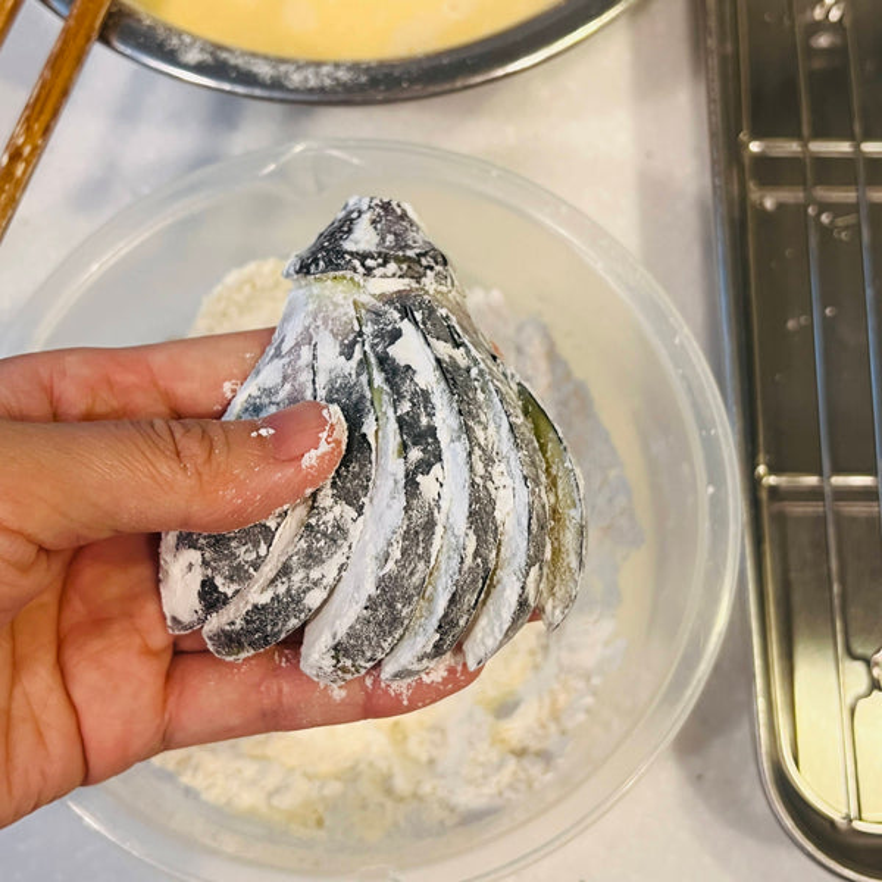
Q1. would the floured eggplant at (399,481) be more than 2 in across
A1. Yep

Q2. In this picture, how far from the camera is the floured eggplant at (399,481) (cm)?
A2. Approx. 26.9 cm

